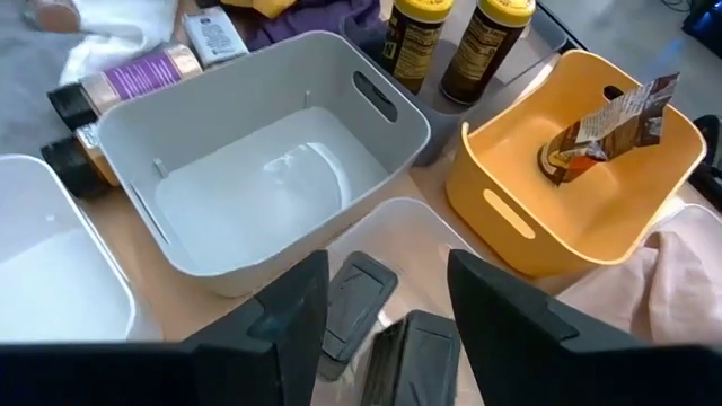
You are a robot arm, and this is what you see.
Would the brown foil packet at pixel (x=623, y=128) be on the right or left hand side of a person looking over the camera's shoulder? right
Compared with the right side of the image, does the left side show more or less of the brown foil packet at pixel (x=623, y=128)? less
